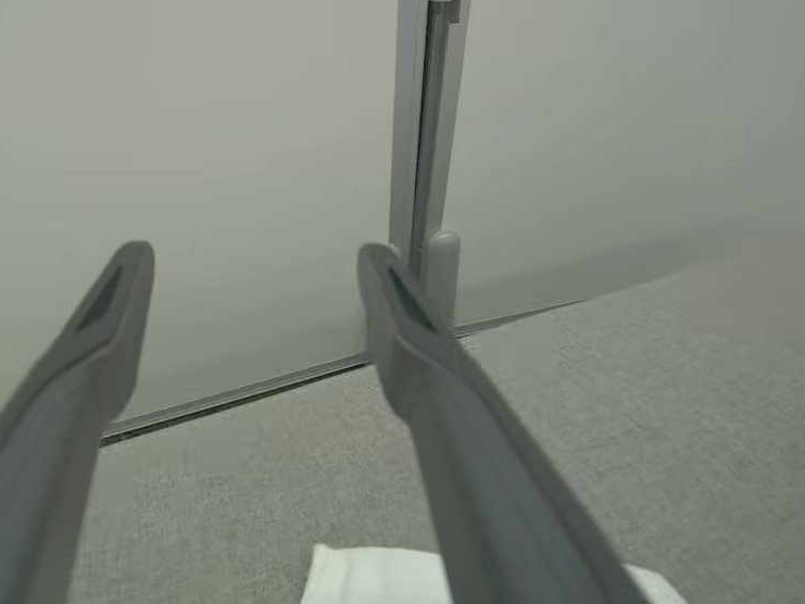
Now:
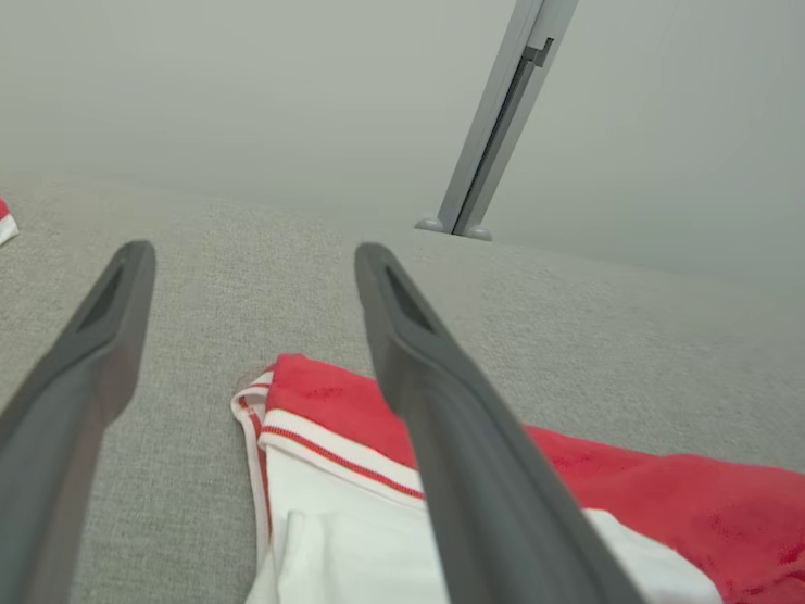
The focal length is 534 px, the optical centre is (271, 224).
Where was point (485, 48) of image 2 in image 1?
[378, 22]
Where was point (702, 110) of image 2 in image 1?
[664, 0]
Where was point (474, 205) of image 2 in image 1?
[427, 205]
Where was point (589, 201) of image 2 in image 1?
[558, 153]
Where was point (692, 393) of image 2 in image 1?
out of view
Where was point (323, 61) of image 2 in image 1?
[168, 118]
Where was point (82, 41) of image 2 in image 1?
out of view
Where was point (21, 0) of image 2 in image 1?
out of view
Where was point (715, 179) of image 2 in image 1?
[693, 75]
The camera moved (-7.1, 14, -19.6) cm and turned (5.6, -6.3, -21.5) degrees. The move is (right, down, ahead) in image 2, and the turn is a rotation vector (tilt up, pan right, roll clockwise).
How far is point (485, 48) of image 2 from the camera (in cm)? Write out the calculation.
Match in image 1: (378, 22)
Lens distortion: small
Corrected for the turn = (378, 22) rotated by (-5.6, 6.3, 21.5) degrees = (494, 136)
Shift in y = 136 - 48 = 88 px
Pixels from centre = 136 - 224 = -88 px
Depth = (focal length * move down - pixels from centre * move ahead) / shift = (534 * 14 - (-88) * (-19.6)) / 88 = (7476 - 1724.8) / 88 = 5751.2 / 88 = 65.4 cm
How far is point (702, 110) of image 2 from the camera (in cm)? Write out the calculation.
Match in image 1: (664, 0)
Lens distortion: too large to triangulate
Depth by eye ≈ 66.3 cm
